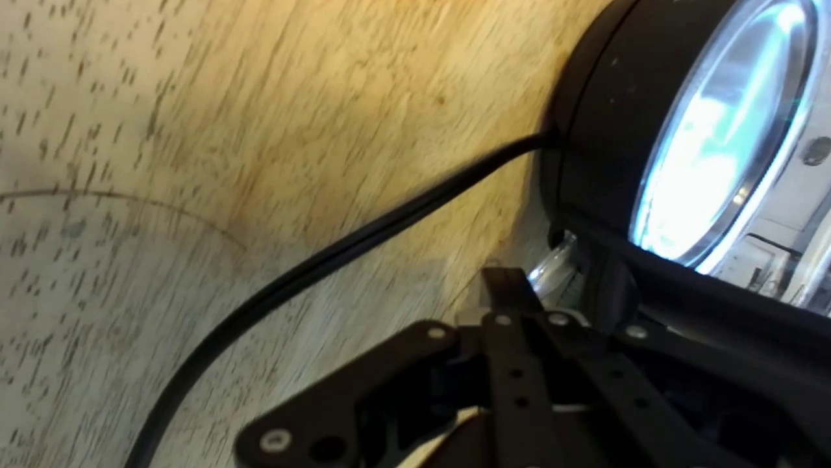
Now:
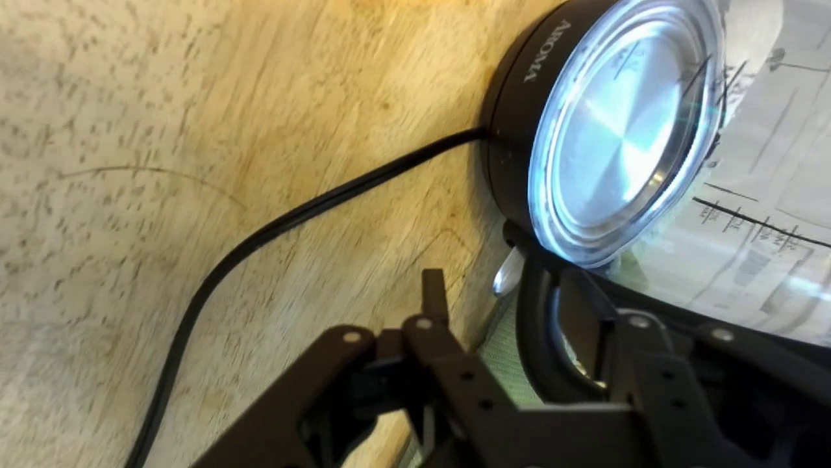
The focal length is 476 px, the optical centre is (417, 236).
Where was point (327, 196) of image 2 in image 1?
[369, 230]
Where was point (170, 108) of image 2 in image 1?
[132, 93]
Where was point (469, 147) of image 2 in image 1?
[528, 157]
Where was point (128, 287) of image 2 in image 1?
[57, 380]
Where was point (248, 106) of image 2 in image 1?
[256, 95]
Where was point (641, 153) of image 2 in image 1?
[729, 168]
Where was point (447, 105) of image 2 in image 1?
[511, 102]
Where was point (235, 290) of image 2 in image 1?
[224, 365]
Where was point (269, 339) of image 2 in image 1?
hidden
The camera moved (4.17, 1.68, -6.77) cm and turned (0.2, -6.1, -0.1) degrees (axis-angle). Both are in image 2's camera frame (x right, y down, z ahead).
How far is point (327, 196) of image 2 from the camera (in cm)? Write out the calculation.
In image 1: (369, 230)
Lens distortion: small
Corrected for the turn = (369, 230) rotated by (-0.2, 6.1, 0.1) degrees = (420, 232)
Shift in x = 420 − 327 = 93 px
Pixels from centre = 420 − 417 = 3 px
Depth = (focal length × move right − pixels from centre × move ahead) / shift = (476 × 4.17 − 3 × (-6.77)) / 93 = (1984.92 − (-20.31)) / 93 = 2005.23 / 93 = 21.6 cm
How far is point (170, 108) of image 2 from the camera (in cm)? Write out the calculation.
In image 1: (132, 93)
Lens distortion: small
Corrected for the turn = (132, 93) rotated by (-0.2, 6.1, 0.1) degrees = (197, 102)
Shift in x = 197 − 170 = 27 px
Pixels from centre = 197 − 417 = -220 px
Depth = (focal length × move right − pixels from centre × move ahead) / shift = (476 × 4.17 − (-220) × (-6.77)) / 27 = (1984.92 − 1489.4) / 27 = 495.52 / 27 = 18.4 cm
